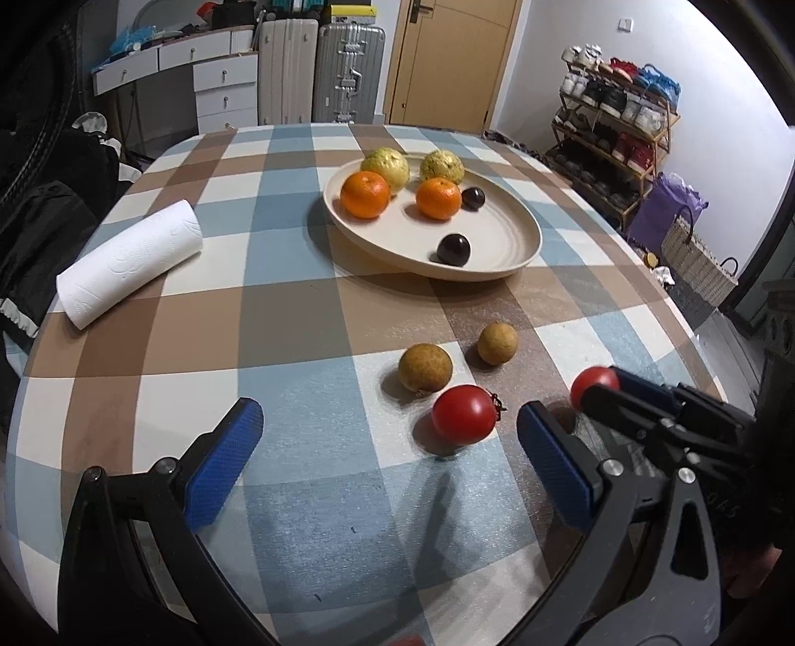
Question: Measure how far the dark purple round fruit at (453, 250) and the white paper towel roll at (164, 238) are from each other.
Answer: 8.2 in

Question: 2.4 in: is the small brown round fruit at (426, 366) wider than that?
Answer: no

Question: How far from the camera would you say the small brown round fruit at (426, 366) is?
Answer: 5.8 in

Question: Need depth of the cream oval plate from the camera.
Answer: 11.0 in

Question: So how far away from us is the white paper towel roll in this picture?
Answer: 6.5 in

